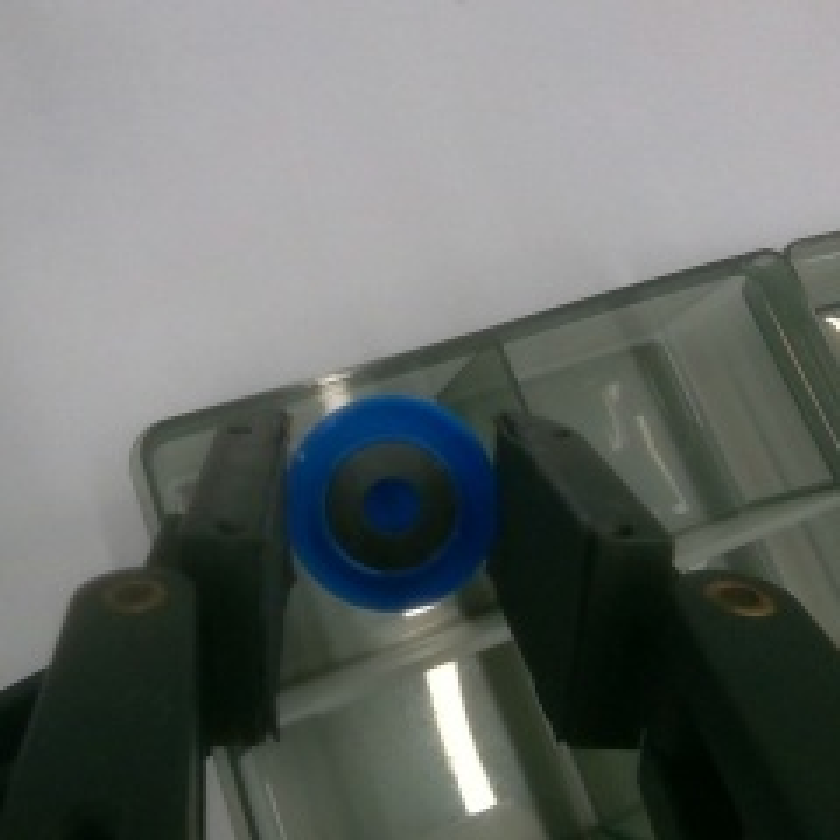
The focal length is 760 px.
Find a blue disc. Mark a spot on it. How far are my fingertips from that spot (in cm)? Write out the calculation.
Where the fingertips would meet: at (380, 464), depth ≈ 11.2 cm
Blue disc: at (386, 425), depth ≈ 8.5 cm
Forward = object depth − fingertip depth = 8.5 − 11.2 = -2.7 cm
Right of the fingertips ≈ -0.1 cm
Down from the fingertips ≈ -0.6 cm
Distance = √(forward² + right² + down²) = √((-2.7)² + (-0.1)² + (-0.6)²) = 2.8 cm
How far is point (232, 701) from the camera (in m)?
0.07
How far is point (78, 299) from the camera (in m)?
0.17
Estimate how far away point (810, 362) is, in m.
0.15
